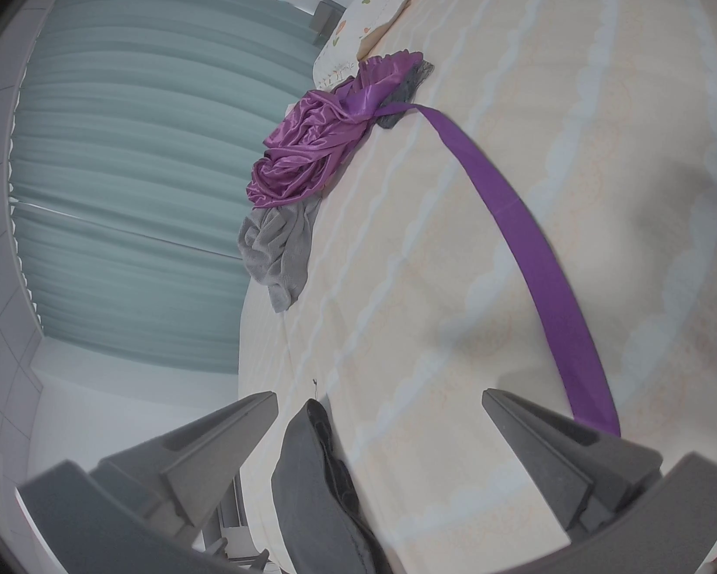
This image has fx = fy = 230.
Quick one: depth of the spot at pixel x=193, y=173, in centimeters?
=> Around 117.0 centimeters.
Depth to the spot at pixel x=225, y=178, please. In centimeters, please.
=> Around 127.0 centimeters.
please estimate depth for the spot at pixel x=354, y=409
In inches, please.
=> Around 7.3 inches.
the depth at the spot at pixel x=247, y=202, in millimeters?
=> Around 1408 millimeters.
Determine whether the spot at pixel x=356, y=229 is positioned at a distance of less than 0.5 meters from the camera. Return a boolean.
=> True
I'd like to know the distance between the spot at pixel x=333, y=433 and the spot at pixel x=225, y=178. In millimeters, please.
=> Around 1601 millimeters.
